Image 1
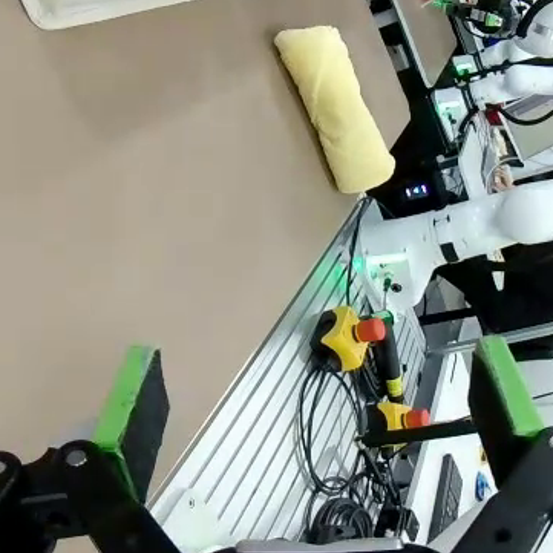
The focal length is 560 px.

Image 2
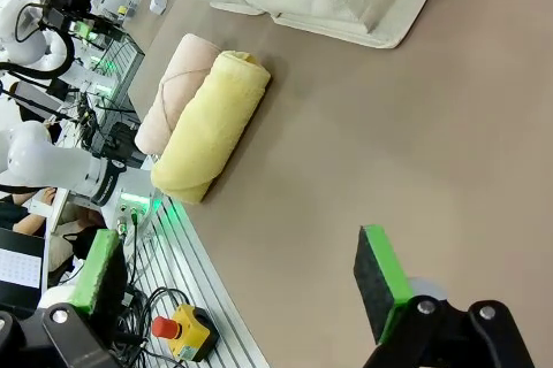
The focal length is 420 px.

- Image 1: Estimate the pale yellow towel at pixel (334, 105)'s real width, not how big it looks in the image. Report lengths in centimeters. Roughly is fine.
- My estimate is 7 cm.
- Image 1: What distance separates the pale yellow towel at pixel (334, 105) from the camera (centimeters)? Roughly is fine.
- Around 66 cm.
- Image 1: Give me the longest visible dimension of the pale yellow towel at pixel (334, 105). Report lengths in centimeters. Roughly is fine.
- It measures roughly 22 cm.
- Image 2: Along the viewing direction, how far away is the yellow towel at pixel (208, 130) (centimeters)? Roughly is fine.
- About 54 cm from the camera.
